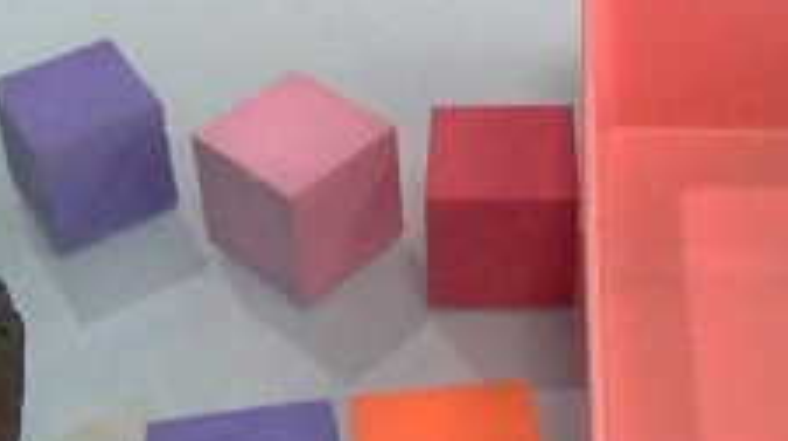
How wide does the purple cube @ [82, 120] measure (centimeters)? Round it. 7 cm.
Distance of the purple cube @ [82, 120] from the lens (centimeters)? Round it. 59 cm.
